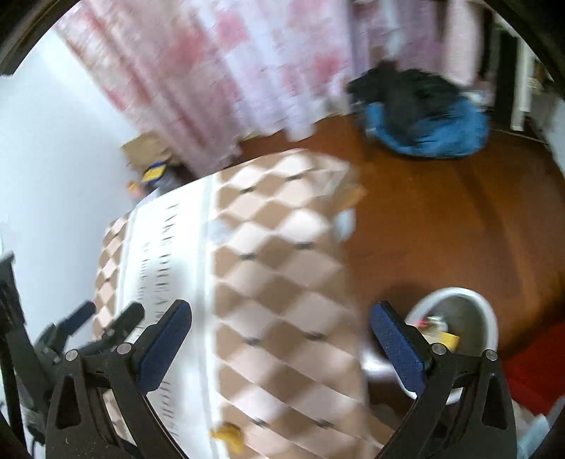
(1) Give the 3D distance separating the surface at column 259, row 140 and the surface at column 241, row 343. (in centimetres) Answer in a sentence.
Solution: The surface at column 241, row 343 lies at a distance from the surface at column 259, row 140 of about 100.8 centimetres.
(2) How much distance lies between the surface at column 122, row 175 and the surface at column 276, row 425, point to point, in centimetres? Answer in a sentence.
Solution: The distance of the surface at column 122, row 175 from the surface at column 276, row 425 is about 122.3 centimetres.
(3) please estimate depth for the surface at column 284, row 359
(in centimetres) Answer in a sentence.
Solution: The camera's distance to the surface at column 284, row 359 comes out to 23.7 centimetres.
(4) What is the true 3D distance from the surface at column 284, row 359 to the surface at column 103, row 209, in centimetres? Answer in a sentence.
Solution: The estimated distance from the surface at column 103, row 209 to the surface at column 284, row 359 is 101.8 centimetres.
